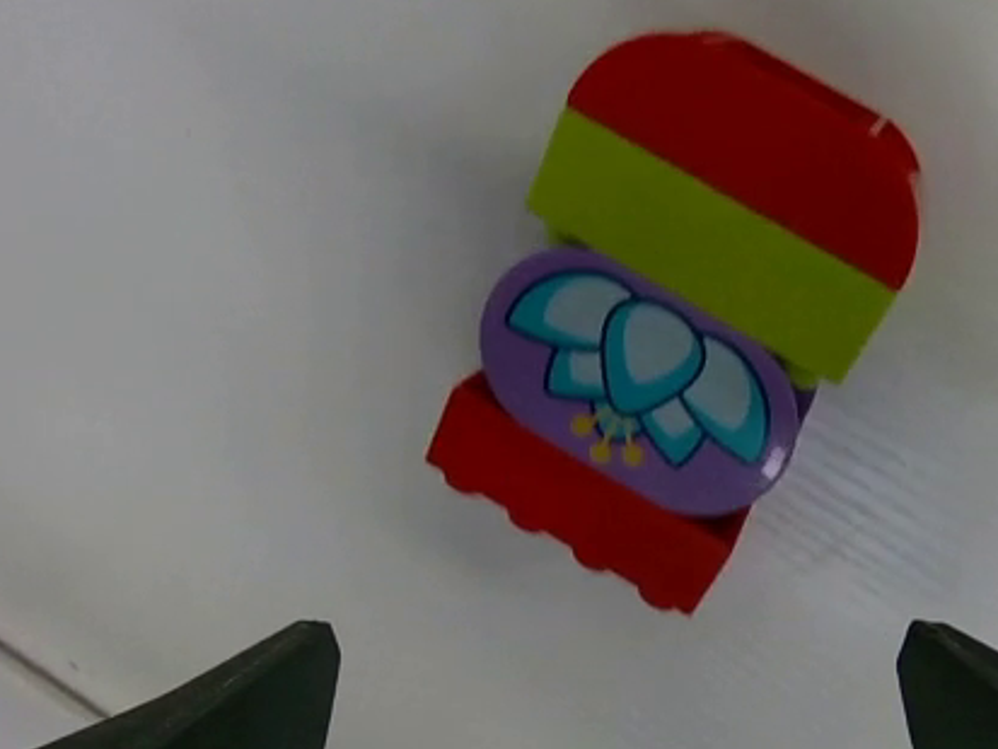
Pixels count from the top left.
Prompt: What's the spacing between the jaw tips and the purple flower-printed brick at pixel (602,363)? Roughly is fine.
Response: approx 5 cm

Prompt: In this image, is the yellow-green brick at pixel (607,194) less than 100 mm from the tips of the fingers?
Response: Yes.

